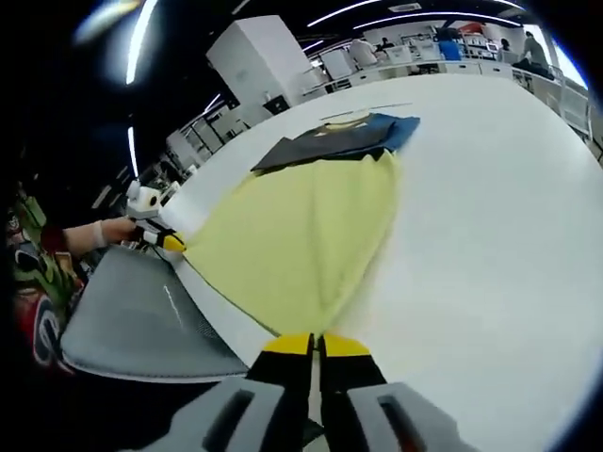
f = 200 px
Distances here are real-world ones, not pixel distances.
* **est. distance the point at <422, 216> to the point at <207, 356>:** 24 centimeters.
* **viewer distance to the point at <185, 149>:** 470 centimeters.
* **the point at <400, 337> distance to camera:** 10 centimeters.
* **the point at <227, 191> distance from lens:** 46 centimeters.
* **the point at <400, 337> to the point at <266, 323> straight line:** 11 centimeters.
